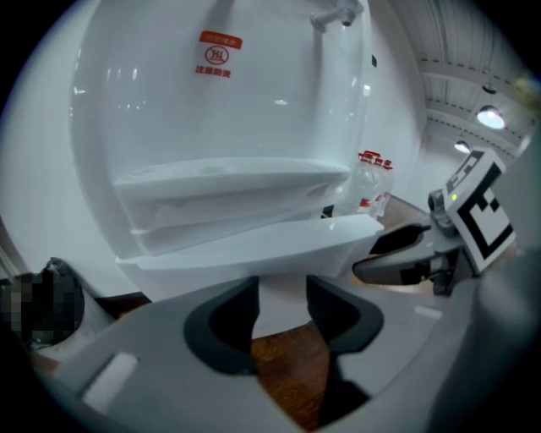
How far away from the viewer does the spot at pixel (370, 189) sit?
=> 0.664 meters
How far away from the viewer does the spot at pixel (292, 270) sit?
=> 0.108 meters
How far away from the viewer does the spot at pixel (309, 241) sit?
=> 0.112 meters
How far away from the viewer does the spot at pixel (371, 165) sit?
=> 0.651 meters
How far away from the viewer does the spot at pixel (224, 139) sit?
=> 0.091 meters
